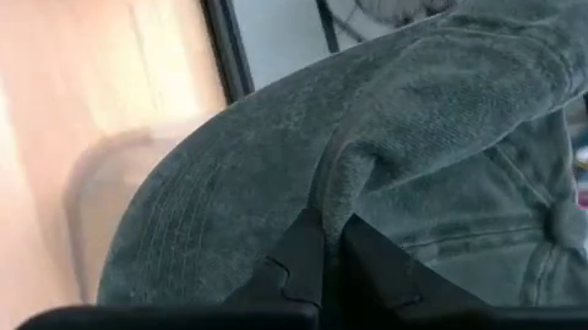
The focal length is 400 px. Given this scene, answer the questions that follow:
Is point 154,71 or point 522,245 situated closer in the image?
point 522,245

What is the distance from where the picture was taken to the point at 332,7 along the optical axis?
176.9cm

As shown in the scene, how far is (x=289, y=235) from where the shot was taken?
87 millimetres

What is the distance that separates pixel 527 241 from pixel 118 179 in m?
0.249

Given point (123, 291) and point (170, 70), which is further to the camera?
point (170, 70)

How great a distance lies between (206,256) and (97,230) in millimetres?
186

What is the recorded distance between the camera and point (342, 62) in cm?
13.0

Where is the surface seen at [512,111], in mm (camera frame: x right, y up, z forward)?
(59, 15, 108)

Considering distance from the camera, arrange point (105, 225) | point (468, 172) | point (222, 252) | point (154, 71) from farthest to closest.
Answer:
point (154, 71)
point (105, 225)
point (468, 172)
point (222, 252)

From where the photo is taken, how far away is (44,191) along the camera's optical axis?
250mm

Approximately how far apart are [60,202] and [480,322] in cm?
27.7

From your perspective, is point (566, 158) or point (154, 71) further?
point (154, 71)

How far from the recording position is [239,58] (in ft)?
1.132

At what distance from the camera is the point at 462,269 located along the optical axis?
5.38 inches

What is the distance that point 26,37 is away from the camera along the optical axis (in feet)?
0.839

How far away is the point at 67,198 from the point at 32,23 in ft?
0.395

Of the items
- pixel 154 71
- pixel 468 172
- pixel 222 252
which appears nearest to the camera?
pixel 222 252

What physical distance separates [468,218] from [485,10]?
6.8 centimetres

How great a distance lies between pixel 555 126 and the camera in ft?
0.451

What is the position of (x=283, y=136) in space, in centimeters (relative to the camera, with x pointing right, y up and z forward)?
(-0.3, 0.9, 12.1)

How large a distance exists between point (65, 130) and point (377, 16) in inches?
64.73

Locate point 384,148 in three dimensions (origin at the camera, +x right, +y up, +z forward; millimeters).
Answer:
(23, 4, 102)

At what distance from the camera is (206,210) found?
0.117 meters
